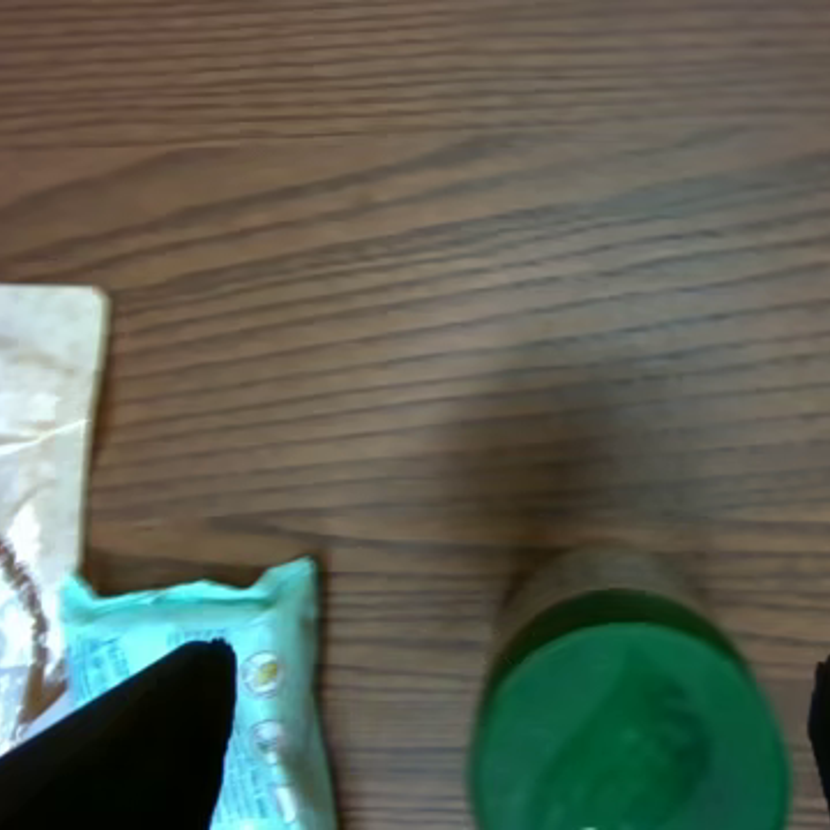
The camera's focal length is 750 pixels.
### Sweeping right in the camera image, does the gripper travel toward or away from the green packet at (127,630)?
away from

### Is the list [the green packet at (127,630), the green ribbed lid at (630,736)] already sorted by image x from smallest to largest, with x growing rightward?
yes

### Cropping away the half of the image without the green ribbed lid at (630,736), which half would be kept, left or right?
right

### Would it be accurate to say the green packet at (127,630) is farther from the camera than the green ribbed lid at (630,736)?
yes

